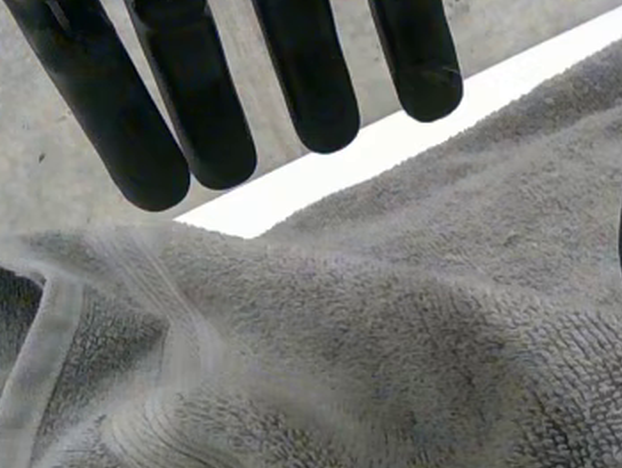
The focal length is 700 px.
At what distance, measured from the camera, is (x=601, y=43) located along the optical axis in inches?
25.51

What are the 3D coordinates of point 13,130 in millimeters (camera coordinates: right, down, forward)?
(-254, -89, 622)

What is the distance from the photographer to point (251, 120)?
66.9cm

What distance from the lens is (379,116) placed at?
69.6cm

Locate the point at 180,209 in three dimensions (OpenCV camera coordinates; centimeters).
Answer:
(-12.0, -2.3, 66.4)

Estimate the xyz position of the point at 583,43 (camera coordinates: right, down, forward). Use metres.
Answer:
(0.270, -0.189, 0.668)

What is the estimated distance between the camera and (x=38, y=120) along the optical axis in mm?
625

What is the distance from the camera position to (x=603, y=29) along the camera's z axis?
68.7 cm

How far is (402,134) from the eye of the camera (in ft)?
2.042

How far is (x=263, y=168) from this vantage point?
0.679 metres

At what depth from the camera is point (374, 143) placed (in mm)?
627

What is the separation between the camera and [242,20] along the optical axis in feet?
2.126
